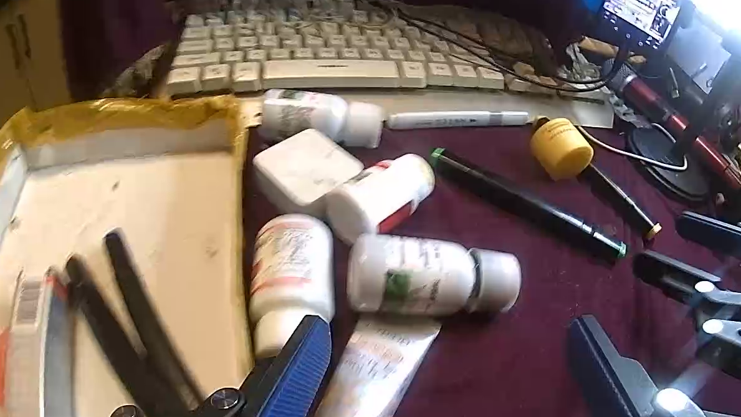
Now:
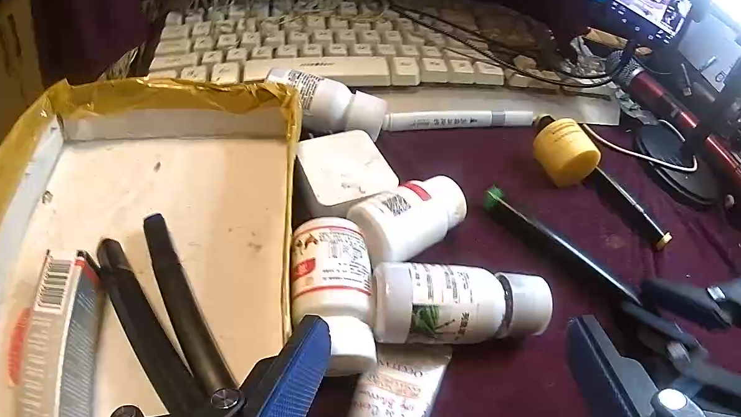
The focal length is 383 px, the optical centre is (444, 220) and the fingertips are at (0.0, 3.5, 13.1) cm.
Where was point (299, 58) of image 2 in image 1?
[315, 60]
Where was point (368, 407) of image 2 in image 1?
[353, 364]
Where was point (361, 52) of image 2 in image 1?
[372, 56]
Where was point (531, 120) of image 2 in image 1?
[527, 120]
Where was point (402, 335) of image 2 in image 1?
[376, 301]
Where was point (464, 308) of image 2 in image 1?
[434, 275]
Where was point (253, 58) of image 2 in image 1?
[272, 59]
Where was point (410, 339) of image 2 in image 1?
[384, 306]
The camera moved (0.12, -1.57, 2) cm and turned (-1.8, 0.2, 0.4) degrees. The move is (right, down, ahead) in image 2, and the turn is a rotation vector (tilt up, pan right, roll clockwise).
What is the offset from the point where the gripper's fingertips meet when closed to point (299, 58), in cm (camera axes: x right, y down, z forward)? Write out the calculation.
Match in image 1: (315, 60)
Lens distortion: too large to triangulate
Depth by eye: about 23.7 cm
Right of the camera: about -10.2 cm
Down from the camera: about -11.3 cm
Offset = (right, down, depth) - fingertips = (-10.2, -11.3, 23.7) - (0.0, 3.5, 13.1) = (-10.2, -14.8, 10.6) cm
Would closing now pinch that exact spot? no
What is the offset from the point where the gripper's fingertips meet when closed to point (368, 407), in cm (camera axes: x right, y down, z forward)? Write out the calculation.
Match in image 1: (353, 364)
Lens distortion: too large to triangulate
Depth by eye: about 13.2 cm
Right of the camera: about -2.9 cm
Down from the camera: about 7.2 cm
Offset = (right, down, depth) - fingertips = (-2.9, 7.2, 13.2) - (0.0, 3.5, 13.1) = (-2.9, 3.7, 0.1) cm
Would closing now pinch that exact spot? no
